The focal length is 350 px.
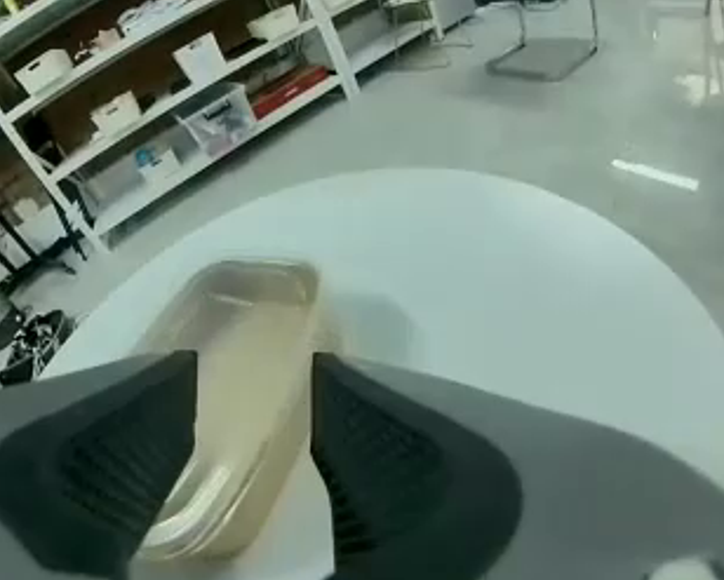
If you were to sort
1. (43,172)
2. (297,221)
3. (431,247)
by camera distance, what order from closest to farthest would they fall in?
(431,247)
(297,221)
(43,172)

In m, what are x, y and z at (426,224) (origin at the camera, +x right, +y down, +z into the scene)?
(0.051, -0.049, 0.277)

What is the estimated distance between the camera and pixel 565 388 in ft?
0.623

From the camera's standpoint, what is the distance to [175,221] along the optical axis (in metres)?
1.787

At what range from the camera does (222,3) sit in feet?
5.687

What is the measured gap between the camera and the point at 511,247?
24.0cm

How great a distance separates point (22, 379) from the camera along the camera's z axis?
42.11 inches

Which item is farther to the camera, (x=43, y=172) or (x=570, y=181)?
(x=43, y=172)

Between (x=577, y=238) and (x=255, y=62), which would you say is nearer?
(x=577, y=238)

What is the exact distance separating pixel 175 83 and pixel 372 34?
66.50 inches

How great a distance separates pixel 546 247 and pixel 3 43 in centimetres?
237.1

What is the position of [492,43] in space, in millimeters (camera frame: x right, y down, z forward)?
(953, -1513, 1975)

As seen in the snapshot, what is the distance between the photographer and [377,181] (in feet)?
1.048

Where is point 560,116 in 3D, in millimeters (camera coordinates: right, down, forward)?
(861, -648, 1331)

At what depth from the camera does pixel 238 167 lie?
6.446 ft

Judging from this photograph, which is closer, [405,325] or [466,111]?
[405,325]

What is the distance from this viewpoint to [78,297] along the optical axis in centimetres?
157.9

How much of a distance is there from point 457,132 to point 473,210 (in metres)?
1.416

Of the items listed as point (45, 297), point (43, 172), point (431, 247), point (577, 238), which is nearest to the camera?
point (577, 238)

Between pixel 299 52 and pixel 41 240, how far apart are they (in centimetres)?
245.3

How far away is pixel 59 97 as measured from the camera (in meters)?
1.474

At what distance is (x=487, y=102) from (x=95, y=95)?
2.370 metres

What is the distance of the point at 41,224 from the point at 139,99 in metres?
1.215
